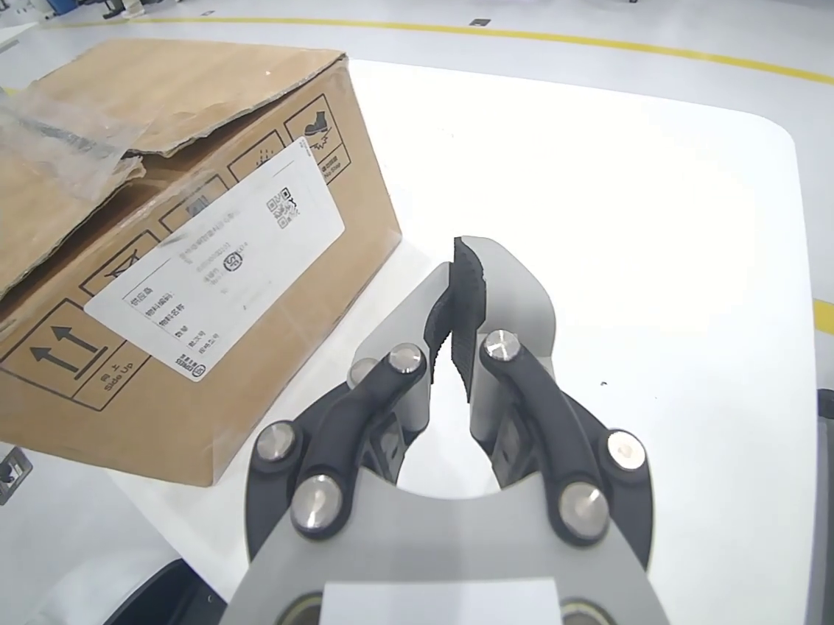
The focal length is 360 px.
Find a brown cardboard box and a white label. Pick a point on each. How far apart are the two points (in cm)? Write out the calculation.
Brown cardboard box: at (230, 274), depth ≈ 18.9 cm
White label: at (185, 303), depth ≈ 17.2 cm
Difference in the image plane ≈ 1.9 cm
Depth difference = 18.9 − 17.2 = 1.7 cm
Straight-line distance = √(difference in the image plane² + depth difference²) = √(1.9² + 1.7²) = 2.5 cm
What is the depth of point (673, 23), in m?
1.963
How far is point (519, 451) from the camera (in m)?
0.079
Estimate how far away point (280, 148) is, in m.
0.190
